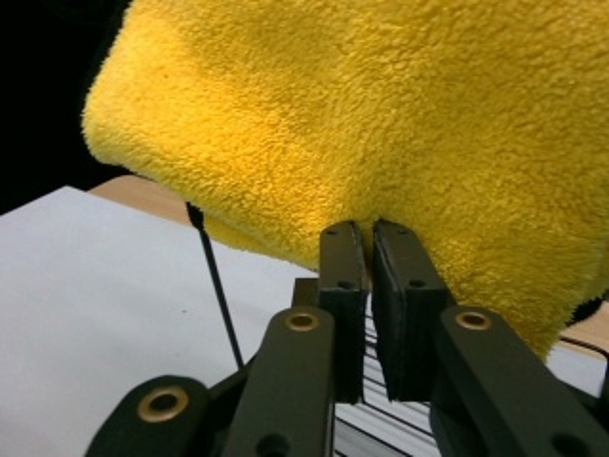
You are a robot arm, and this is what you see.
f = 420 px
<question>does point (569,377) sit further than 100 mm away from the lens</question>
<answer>Yes</answer>
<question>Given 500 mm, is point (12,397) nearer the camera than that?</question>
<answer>Yes</answer>
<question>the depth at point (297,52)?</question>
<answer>Its depth is about 128 mm.</answer>
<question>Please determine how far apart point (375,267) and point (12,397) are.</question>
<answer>They're about 370 mm apart.</answer>
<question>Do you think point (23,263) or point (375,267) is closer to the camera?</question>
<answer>Point (375,267) is nearer.</answer>
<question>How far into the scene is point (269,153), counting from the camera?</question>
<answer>Looks like 121 mm.</answer>
